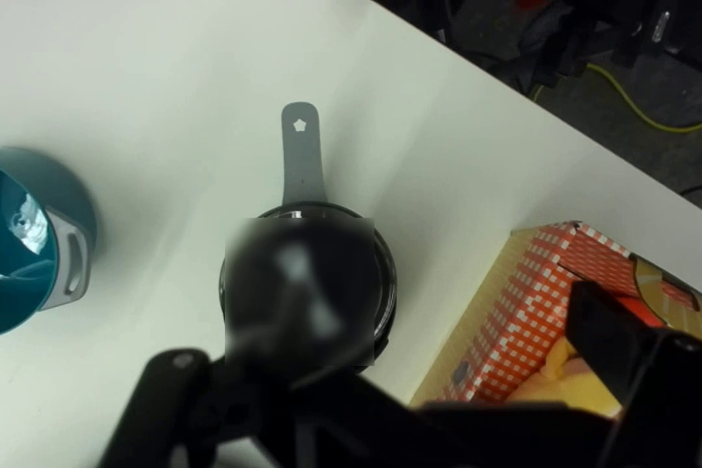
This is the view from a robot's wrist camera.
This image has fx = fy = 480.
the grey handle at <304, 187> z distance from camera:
30.0 cm
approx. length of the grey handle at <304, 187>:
6.0 cm
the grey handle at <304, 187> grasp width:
2.2 cm
